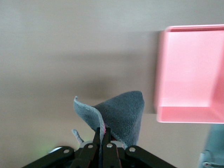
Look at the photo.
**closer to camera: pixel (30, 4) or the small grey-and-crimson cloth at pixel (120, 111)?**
the small grey-and-crimson cloth at pixel (120, 111)

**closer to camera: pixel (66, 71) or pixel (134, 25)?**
pixel (134, 25)

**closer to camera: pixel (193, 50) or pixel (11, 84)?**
pixel (193, 50)

